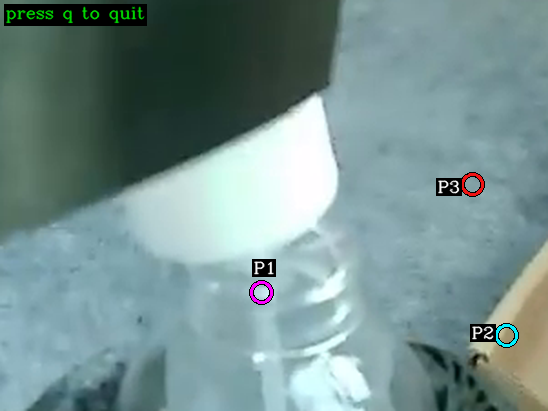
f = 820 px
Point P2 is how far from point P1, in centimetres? approx. 13.3 cm
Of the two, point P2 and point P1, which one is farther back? point P2
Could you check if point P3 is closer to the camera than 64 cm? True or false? true
